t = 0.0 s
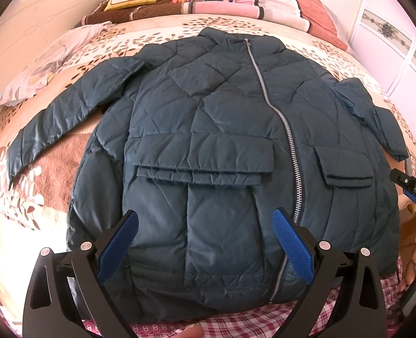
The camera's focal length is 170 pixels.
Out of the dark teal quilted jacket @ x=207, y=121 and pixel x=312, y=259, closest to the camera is pixel x=312, y=259.
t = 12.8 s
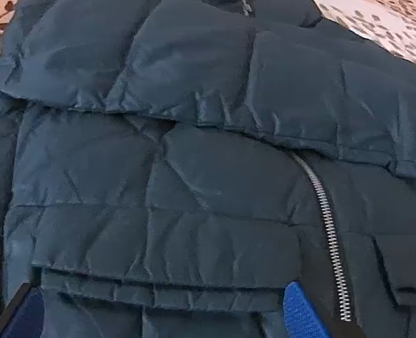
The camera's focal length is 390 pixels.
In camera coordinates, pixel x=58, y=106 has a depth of 258 mm.
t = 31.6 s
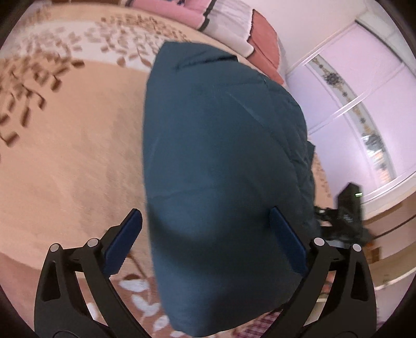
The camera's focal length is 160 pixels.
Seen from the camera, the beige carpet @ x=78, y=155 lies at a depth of 139 mm.
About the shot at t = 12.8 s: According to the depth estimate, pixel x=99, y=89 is 264 mm from the camera.
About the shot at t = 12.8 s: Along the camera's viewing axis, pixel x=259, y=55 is 330 mm out.
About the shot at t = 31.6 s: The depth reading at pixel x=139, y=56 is 264 mm.
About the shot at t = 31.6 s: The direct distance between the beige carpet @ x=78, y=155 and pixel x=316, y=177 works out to 796 mm.
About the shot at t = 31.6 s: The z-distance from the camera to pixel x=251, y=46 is 728 mm.
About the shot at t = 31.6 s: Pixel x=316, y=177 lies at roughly 592 mm from the camera.
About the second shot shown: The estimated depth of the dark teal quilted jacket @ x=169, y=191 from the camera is 226 mm.
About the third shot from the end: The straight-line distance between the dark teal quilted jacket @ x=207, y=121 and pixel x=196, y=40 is 306 mm.
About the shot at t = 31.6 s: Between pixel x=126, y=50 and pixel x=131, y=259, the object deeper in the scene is pixel x=126, y=50.
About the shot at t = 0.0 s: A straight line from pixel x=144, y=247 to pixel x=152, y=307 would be 68 mm long.
